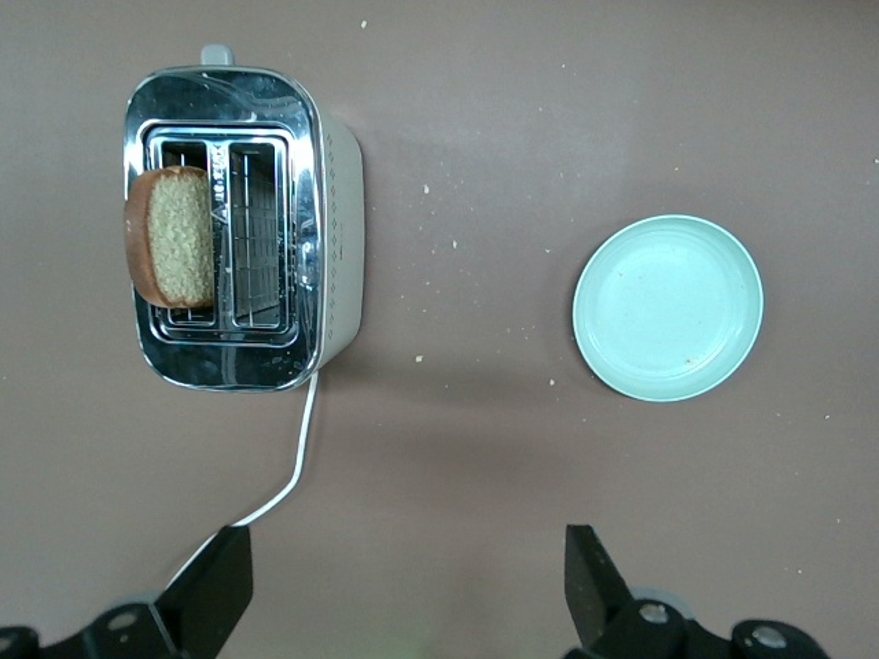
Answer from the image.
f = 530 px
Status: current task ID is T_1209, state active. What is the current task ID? The current task ID is T_1209.
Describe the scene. A shiny two-slot toaster with a white cord sits on the left, with a slice of bread sticking out of one slot. A pale turquoise plate lies on the right, and crumbs are scattered over the grey-brown surface. Two black robot parts reach in from the bottom edge.
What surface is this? A plain grey-brown tabletop with crumbs
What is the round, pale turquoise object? A plate
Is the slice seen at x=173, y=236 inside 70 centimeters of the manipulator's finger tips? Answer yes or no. yes
